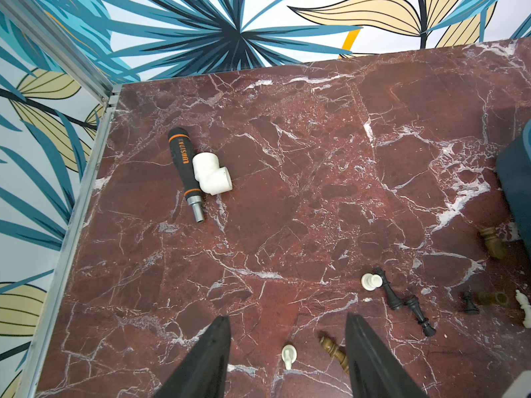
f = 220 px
Query: Suppose someone rolled the gold pawn @ (331, 347) directly at the black pawn @ (412, 304). Would it head toward the right or left of the photo?
Result: right
Query: Reading the scene right to left like a line of text, which comes first, the gold pawn @ (331, 347) or the black pawn @ (412, 304)?
Result: the black pawn
